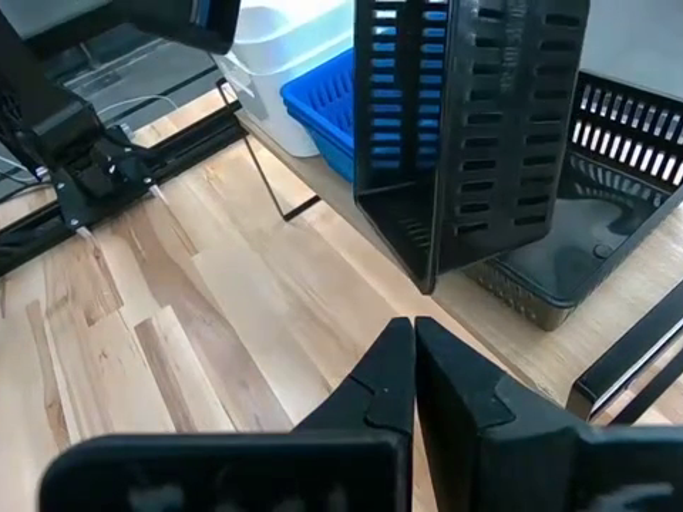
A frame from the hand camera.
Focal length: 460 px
[request] Compute the depth of point (226, 181) in camera coordinates.
[reply] About 66.1 cm
[request] how far away is point (226, 181) from point (347, 138)
[reply] About 42.8 cm
[request] What's the as-the-crow-flies distance from point (115, 431) to point (241, 178)?
[reply] About 35.1 cm
[request] Give me the range from the camera to point (115, 431).
[reply] About 44.2 cm
[request] Which is nearer to the camera, would you say: point (241, 178) or point (24, 34)?
[reply] Point (241, 178)
[request] Would you say point (347, 138) or point (86, 131) is farther from the camera?
[reply] Point (86, 131)
